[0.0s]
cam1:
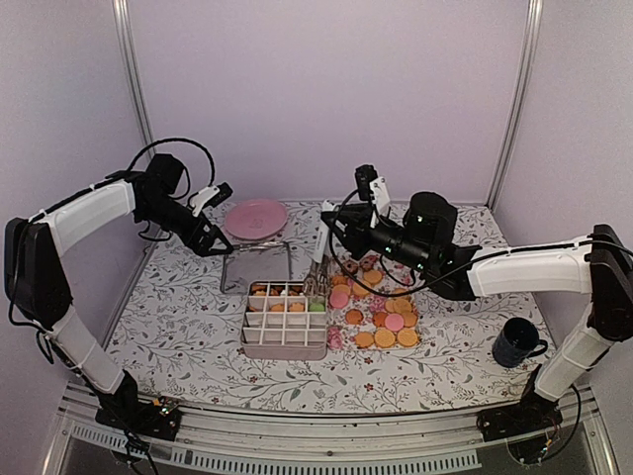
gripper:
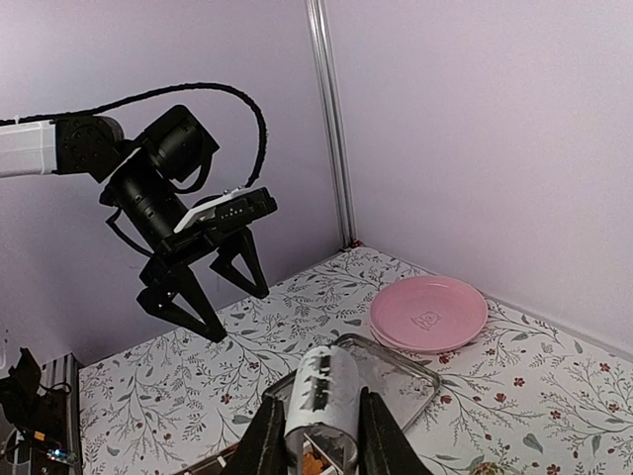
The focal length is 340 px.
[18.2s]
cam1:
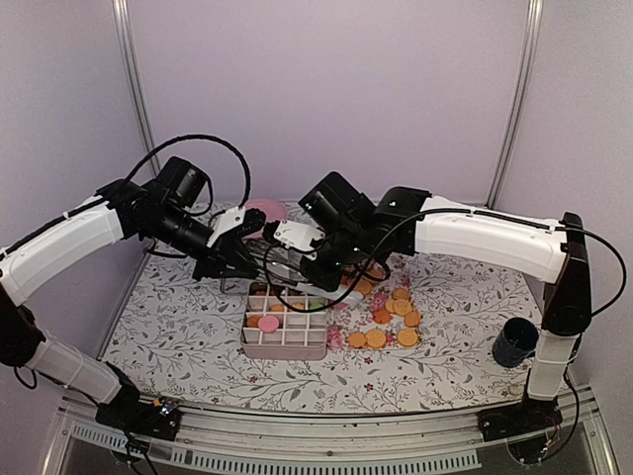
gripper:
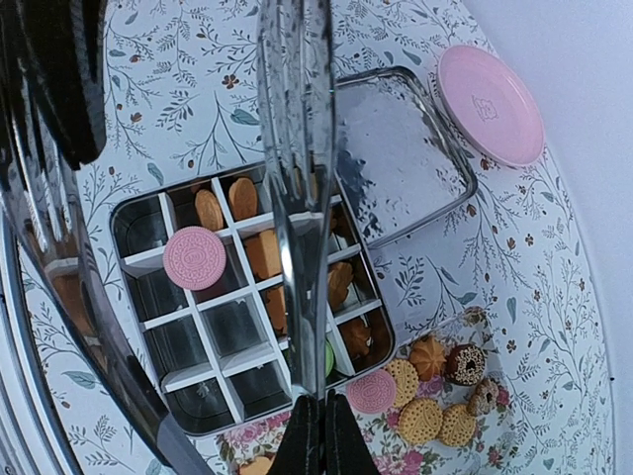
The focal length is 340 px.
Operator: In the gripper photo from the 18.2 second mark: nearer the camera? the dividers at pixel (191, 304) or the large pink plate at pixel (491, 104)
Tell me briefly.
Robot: The dividers sits closer.
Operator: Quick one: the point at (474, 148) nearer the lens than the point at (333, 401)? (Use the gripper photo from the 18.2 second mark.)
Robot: Nope.
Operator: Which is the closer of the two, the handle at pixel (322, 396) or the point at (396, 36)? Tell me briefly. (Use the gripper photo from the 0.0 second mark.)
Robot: The handle at pixel (322, 396).
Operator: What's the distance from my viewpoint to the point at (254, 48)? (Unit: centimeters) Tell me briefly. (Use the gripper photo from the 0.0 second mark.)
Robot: It's 62 centimetres away.
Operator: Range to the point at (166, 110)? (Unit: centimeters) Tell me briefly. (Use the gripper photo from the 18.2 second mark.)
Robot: Close to 30 centimetres.
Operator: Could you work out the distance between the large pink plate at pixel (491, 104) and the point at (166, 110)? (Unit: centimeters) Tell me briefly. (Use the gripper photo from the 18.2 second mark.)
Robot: approx 43 centimetres
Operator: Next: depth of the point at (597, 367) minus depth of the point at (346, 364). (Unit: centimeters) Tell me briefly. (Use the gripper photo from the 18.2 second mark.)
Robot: 15 centimetres more distance.
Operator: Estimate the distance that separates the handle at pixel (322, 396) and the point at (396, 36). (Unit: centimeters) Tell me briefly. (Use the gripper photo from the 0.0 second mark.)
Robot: Approximately 64 centimetres.
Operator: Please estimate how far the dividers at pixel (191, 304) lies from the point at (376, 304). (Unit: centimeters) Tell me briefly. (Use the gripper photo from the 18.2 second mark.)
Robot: The distance is about 14 centimetres.
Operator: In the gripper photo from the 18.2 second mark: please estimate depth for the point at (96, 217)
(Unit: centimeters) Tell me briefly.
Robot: That's 26 centimetres.
